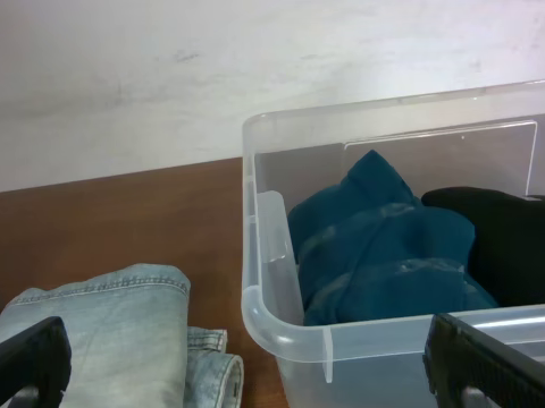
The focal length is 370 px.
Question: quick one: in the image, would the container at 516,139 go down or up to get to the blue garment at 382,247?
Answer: down

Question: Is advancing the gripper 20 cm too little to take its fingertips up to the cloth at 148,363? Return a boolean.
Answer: false

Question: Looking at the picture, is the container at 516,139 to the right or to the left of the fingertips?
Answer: right

